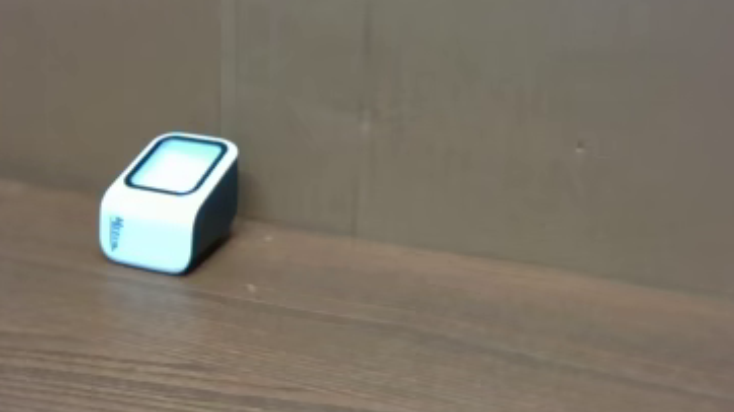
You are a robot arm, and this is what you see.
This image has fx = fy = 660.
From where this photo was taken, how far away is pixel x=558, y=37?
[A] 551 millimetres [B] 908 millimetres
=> A
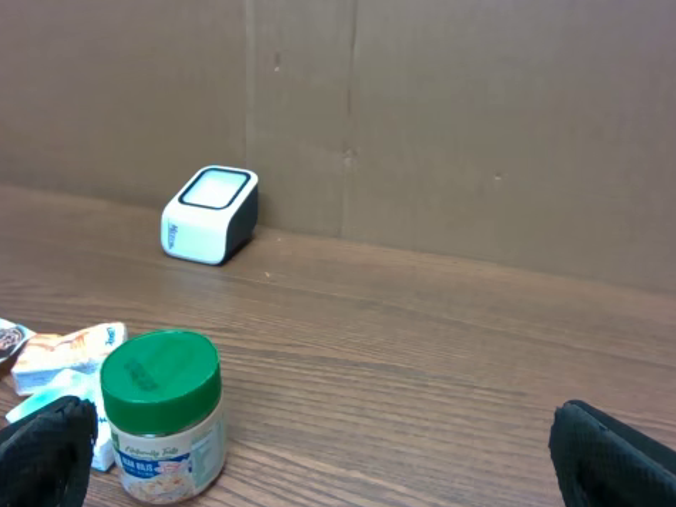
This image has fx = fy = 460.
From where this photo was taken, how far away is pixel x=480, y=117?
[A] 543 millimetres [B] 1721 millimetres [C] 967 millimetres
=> A
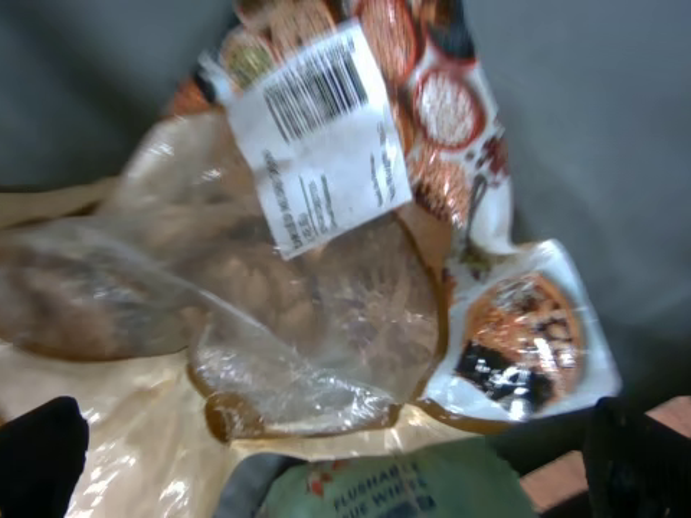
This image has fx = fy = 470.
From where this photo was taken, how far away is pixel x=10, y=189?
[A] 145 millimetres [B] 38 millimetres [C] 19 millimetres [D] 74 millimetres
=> A
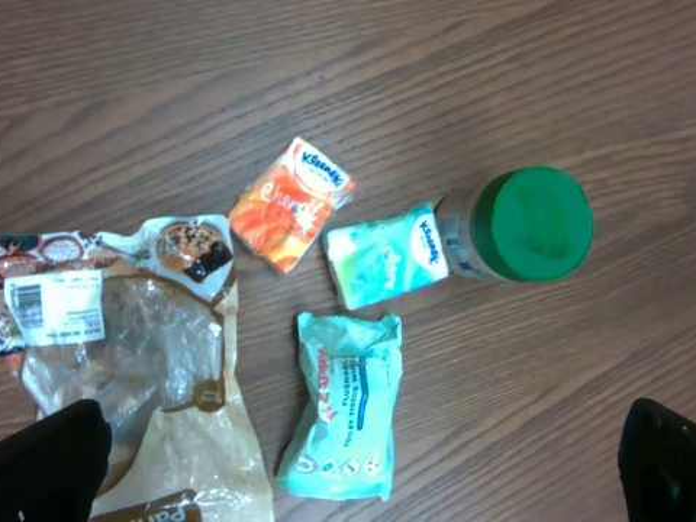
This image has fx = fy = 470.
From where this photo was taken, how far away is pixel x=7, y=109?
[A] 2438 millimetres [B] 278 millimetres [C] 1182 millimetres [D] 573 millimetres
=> B
